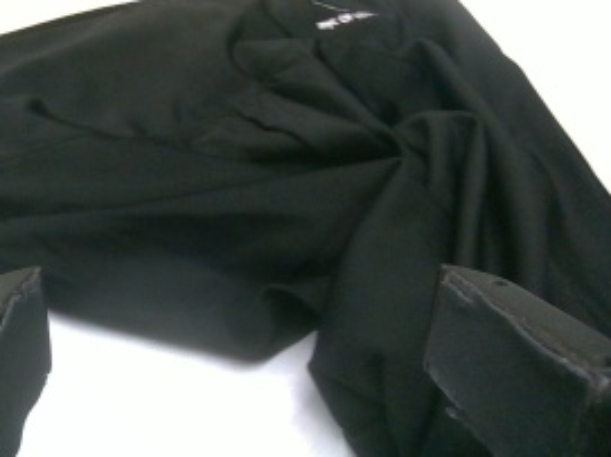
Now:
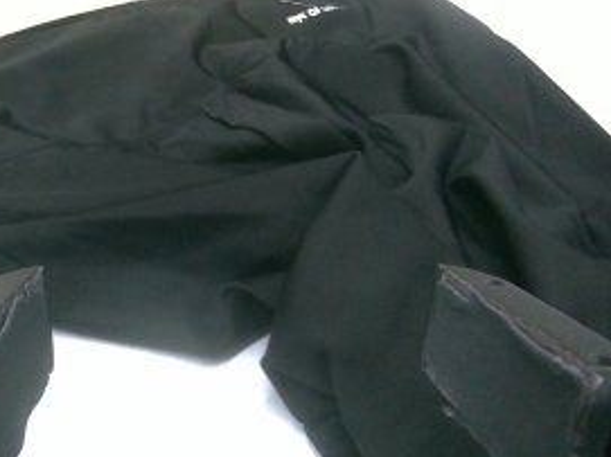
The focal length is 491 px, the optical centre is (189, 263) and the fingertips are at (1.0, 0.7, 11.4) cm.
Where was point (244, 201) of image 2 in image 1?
[281, 203]
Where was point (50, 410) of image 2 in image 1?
[61, 408]
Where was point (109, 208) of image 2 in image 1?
[144, 203]
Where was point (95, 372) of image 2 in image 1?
[117, 370]
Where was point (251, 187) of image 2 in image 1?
[288, 189]
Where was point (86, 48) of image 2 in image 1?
[118, 41]
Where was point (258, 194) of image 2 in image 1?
[295, 196]
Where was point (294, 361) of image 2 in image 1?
[341, 366]
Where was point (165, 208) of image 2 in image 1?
[202, 206]
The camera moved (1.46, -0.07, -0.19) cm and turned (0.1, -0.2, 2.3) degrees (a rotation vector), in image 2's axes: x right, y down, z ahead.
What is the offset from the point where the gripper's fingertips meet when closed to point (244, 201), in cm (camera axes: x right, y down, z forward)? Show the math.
In image 1: (281, 203)
Lens distortion: small
Corrected for the turn = (281, 203) rotated by (-0.1, 0.2, -2.3) degrees = (280, 200)
Shift in x = 280 − 244 = 36 px
Pixels from centre = 280 − 189 = 91 px
Depth = (focal length × move right − pixels from centre × move ahead) / shift = (491 × 1.46 − 91 × (-0.19)) / 36 = (716.86 − (-17.29)) / 36 = 734.15 / 36 = 20.4 cm
Right of the camera = (x − centre x) × depth / focal length = (244 − 189) × 20.4 / 491 = 2.3 cm
Down from the camera = (y − centre y) × depth / focal length = (201 − 263) × 20.4 / 491 = -2.6 cm
Offset = (right, down, depth) − fingertips = (2.3, -2.6, 20.4) − (1.0, 0.7, 11.4) = (1.3, -3.3, 9.0) cm
Between the fingers? no
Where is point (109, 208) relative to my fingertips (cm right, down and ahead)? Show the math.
In image 1: (144, 203)
Lens distortion: small
Corrected for the turn = (144, 203) rotated by (-0.1, 0.2, -2.3) degrees = (143, 206)
Shift in x = 143 − 109 = 34 px
Pixels from centre = 143 − 189 = -46 px
Depth = (focal length × move right − pixels from centre × move ahead) / shift = (491 × 1.46 − (-46) × (-0.19)) / 34 = (716.86 − 8.74) / 34 = 708.12 / 34 = 20.8 cm
Right of the camera = (x − centre x) × depth / focal length = (109 − 189) × 20.8 / 491 = -3.4 cm
Down from the camera = (y − centre y) × depth / focal length = (208 − 263) × 20.8 / 491 = -2.3 cm
Offset = (right, down, depth) − fingertips = (-3.4, -2.3, 20.8) − (1.0, 0.7, 11.4) = (-4.4, -3.0, 9.4) cm
Between the fingers? no
